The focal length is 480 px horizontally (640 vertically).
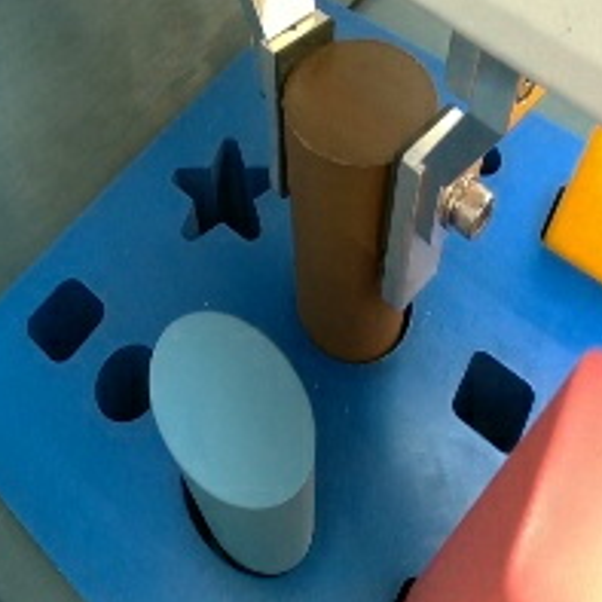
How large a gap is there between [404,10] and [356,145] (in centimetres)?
26.6

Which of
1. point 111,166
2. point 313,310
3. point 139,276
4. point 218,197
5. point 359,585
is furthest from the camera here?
point 111,166

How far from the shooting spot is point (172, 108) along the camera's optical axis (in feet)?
0.858

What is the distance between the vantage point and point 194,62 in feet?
0.880

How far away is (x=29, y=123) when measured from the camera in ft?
0.723

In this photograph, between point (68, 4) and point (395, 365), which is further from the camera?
point (68, 4)

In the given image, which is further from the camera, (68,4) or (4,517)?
(68,4)

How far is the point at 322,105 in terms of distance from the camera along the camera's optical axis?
0.423 feet

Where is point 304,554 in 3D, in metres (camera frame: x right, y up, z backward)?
(0.001, -0.055, -0.136)

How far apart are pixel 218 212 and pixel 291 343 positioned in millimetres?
73

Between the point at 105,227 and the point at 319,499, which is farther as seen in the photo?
the point at 105,227

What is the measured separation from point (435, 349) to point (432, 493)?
0.040 metres

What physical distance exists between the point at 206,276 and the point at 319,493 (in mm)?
76

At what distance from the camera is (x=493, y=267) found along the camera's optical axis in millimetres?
185

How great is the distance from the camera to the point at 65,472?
6.02 inches

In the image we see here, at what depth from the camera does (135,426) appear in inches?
6.24

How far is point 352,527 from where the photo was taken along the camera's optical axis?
14.3cm

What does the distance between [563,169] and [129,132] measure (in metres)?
0.208

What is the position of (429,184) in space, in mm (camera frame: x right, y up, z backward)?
(30, 20, -110)

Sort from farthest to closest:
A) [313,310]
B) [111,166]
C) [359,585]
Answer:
[111,166], [313,310], [359,585]

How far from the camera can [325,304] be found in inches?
6.07

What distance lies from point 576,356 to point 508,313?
0.083ft

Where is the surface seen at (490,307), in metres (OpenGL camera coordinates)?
(0.071, -0.002, -0.177)
